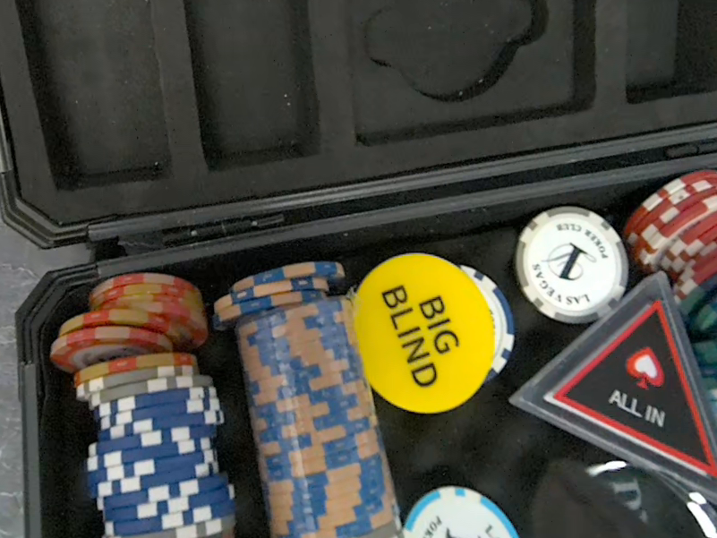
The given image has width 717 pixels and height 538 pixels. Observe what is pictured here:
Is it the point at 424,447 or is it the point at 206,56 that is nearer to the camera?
the point at 206,56

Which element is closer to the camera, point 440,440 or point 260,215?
point 260,215

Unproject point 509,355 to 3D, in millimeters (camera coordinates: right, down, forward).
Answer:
(51, 27, 242)

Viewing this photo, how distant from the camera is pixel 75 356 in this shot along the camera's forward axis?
0.604ft

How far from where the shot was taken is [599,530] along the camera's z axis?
3.71 inches

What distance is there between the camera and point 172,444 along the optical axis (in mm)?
175

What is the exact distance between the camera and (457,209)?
226mm

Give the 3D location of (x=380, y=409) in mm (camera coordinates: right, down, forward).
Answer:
(5, 44, 225)

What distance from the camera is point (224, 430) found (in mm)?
209

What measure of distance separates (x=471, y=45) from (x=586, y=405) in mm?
122

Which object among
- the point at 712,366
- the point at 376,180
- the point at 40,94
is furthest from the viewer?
the point at 712,366

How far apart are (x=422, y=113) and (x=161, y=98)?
9.5 cm

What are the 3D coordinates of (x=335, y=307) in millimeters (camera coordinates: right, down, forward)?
(-9, 10, 197)

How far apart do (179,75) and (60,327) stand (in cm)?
8.7

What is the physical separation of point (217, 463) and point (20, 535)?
76 millimetres

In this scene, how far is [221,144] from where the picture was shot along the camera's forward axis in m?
0.207

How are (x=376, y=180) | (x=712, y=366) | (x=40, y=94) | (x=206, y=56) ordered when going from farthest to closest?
(x=712, y=366) > (x=376, y=180) > (x=206, y=56) > (x=40, y=94)

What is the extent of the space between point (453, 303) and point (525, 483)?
0.058 metres

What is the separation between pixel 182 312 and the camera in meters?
0.189

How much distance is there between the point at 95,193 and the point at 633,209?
0.199 meters

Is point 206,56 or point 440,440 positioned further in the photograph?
point 440,440

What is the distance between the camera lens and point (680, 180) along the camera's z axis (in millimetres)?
245

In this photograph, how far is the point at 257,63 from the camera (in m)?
0.204
